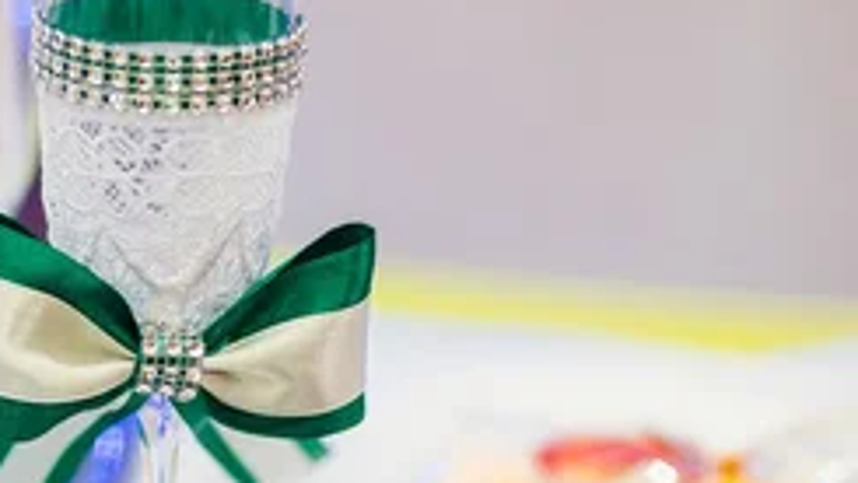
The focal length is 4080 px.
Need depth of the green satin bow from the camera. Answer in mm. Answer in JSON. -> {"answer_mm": 1006}
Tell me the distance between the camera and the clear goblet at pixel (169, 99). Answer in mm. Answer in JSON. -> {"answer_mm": 979}
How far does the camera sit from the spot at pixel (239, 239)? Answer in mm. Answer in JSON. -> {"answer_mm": 1010}
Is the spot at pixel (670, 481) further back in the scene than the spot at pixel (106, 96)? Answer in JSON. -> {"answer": true}
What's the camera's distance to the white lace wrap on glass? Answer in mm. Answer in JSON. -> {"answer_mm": 992}
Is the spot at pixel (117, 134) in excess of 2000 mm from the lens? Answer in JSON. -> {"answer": false}
